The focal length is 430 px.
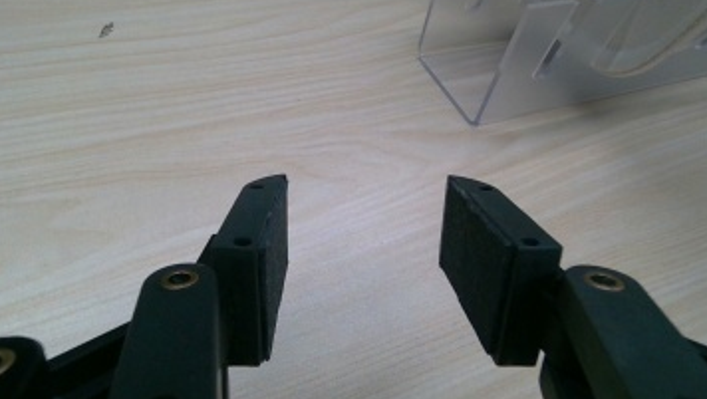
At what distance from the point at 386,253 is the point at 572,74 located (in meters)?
0.141

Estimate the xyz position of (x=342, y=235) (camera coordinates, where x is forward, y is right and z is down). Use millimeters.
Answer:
(183, -5, 15)

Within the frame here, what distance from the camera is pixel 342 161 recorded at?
20.8 cm

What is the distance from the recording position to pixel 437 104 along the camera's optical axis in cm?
24.2

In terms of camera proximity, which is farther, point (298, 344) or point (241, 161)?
point (241, 161)

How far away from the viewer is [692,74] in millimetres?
285

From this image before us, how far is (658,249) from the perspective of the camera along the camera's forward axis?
0.660 feet

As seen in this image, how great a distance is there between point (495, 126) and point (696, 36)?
91 millimetres

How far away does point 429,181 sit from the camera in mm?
207

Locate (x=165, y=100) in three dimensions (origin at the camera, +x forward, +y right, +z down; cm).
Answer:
(21.7, -9.6, -5.0)

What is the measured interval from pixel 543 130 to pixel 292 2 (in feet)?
0.580

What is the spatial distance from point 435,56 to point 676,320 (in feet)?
0.596

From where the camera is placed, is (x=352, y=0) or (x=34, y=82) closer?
(x=34, y=82)

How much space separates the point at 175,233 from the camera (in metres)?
0.172

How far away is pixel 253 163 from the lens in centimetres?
20.0

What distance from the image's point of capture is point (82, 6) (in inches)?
10.04

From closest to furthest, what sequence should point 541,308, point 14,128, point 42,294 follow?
point 541,308
point 42,294
point 14,128
